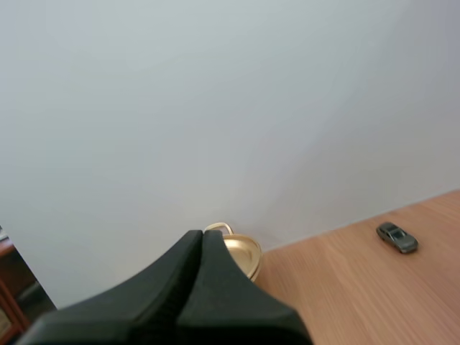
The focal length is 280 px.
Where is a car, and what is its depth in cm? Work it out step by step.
Location: (390, 233)
Opposite edges: (379, 225), (415, 250)
Size in pixels = sqrt((415 - 379)**2 + (250 - 225)**2) = 44 px
True size ~ 5.8 cm
Depth = focal length * true size / size in pixels = 280 * 5.8 / 44 = 36.9 cm
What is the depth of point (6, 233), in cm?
52.2
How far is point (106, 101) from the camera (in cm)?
45.5
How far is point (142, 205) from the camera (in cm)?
50.1
